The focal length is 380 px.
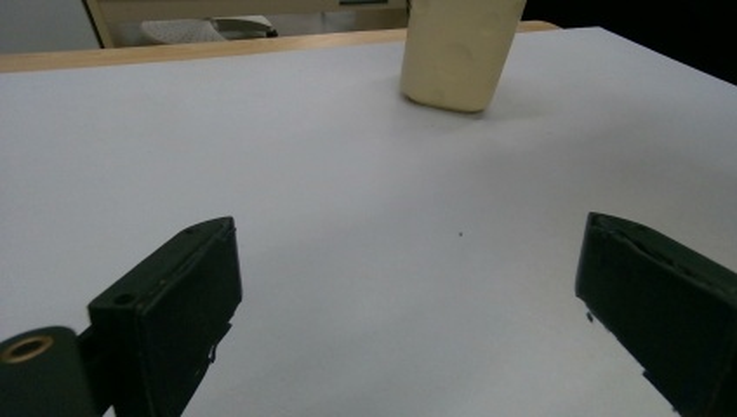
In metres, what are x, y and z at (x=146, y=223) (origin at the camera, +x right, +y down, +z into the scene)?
(-0.121, 0.009, 0.206)

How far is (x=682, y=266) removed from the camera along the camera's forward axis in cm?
6.4

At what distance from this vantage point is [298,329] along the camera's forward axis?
170 mm

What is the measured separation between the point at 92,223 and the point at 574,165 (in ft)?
1.06

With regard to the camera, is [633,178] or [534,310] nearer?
[534,310]

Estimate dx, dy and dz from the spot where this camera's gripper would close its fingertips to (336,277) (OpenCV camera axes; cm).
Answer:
(-2.6, 2.9, 8.0)

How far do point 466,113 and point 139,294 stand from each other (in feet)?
1.03

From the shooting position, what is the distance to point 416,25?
0.945 feet

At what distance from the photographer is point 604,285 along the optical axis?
0.08 m

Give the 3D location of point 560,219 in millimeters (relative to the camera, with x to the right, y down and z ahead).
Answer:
(125, 8, 242)

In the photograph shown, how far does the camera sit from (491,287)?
19.8cm

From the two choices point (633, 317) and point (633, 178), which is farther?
point (633, 178)

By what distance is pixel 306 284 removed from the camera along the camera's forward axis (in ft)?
0.62

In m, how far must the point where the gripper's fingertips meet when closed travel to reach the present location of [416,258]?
0.10

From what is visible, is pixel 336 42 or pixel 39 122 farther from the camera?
pixel 336 42

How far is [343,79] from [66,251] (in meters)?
0.26

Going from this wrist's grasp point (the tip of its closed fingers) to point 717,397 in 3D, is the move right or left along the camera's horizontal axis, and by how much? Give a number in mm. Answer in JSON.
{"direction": "right", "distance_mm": 45}

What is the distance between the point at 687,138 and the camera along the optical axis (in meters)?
0.34

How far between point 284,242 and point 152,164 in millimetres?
111

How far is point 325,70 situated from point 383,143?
0.13 m

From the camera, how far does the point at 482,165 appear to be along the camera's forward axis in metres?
0.28

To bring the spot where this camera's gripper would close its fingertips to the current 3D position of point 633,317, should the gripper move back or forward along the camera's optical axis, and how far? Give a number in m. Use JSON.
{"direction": "back", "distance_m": 0.040}

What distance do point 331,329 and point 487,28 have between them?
0.784 feet

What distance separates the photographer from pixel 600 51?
50.1 centimetres

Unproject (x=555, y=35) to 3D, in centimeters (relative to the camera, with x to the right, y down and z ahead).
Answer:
(26.8, -24.5, 53.2)

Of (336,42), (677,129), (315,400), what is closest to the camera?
(315,400)

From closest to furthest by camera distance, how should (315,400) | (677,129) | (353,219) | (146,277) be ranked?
(146,277) < (315,400) < (353,219) < (677,129)
